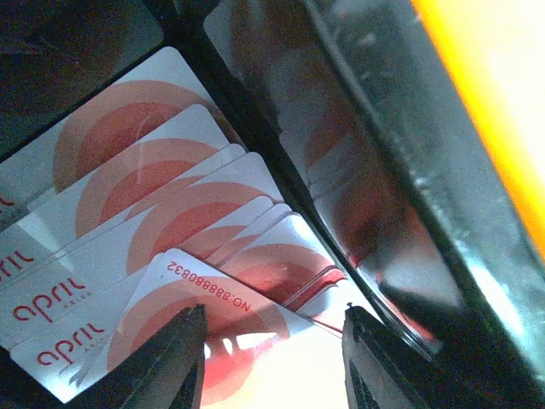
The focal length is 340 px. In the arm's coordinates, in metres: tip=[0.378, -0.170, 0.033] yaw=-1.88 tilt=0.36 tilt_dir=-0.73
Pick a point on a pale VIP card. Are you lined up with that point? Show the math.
Pale VIP card: at (190, 138)
Going straight down, the gripper lands at: (269, 315)
Gap right in the picture ≈ -0.022 m
Gap up in the picture ≈ 0.054 m
Picture right, in the arm's axes = (cos(yaw), sin(yaw)) = (cos(-1.88), sin(-1.88)) = (-0.304, -0.953)
Picture up, in the arm's axes = (-sin(yaw), cos(yaw)) = (0.953, -0.304)
Move = gap right × picture right + gap up × picture up = -0.022 × (-0.304, -0.953) + 0.054 × (0.953, -0.304) = (0.058, 0.005) m
Goal = tip + move = (0.378, -0.170) + (0.058, 0.005) = (0.436, -0.165) m
Length of the move = √(0.058² + 0.005²) = 0.058 m
Lined up (within 0.02 m)? 0.058 ≥ 0.02, so no
